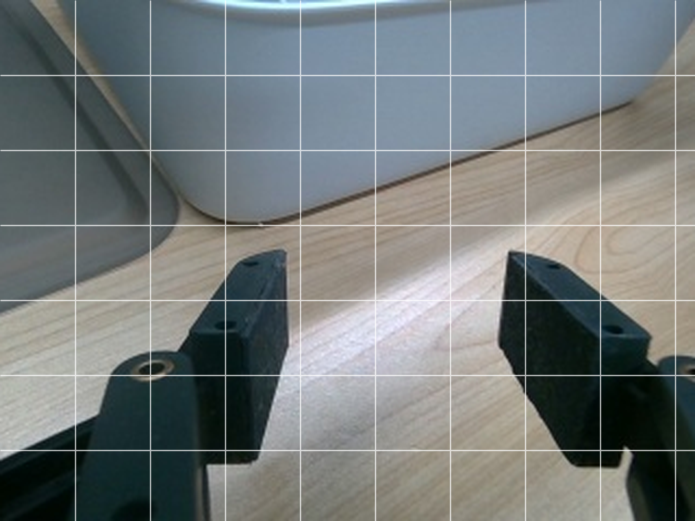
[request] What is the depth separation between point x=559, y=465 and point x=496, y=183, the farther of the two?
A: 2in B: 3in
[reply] B
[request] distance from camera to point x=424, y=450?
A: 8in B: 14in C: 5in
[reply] C
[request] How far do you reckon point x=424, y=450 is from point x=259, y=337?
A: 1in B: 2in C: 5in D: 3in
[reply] D
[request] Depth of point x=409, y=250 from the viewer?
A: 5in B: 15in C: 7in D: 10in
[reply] C
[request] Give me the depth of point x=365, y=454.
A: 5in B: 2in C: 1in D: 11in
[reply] A
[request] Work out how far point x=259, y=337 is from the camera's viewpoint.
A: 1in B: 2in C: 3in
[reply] C
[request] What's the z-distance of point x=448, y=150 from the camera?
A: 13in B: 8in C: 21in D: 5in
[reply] B
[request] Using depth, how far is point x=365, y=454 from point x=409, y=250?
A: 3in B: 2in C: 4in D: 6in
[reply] A
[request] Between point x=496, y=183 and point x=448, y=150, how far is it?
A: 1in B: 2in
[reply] A
